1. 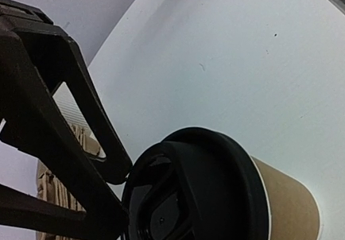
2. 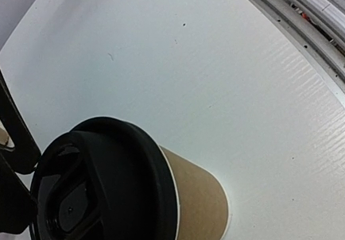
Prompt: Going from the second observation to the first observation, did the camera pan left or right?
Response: left

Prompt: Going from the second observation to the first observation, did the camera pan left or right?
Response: left

